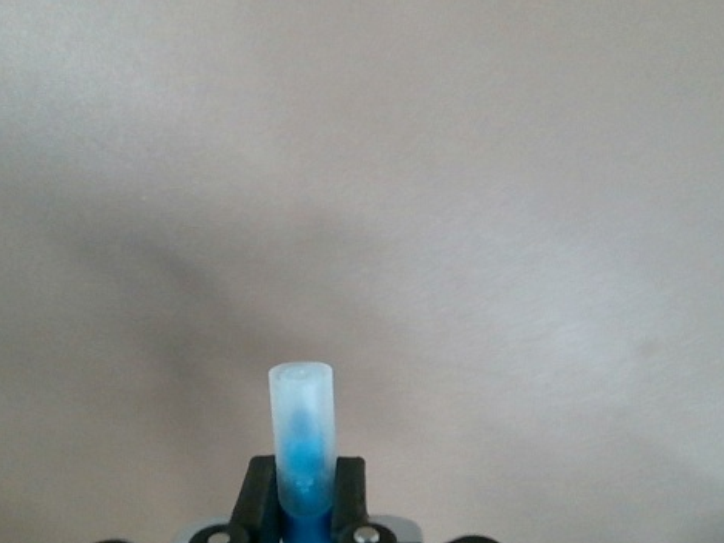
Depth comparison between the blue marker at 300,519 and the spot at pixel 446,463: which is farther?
I think the spot at pixel 446,463.
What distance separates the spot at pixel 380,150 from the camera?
Looks like 28.2 cm.
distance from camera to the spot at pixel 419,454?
Its depth is about 28.7 cm.
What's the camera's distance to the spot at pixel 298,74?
Around 28.1 cm.
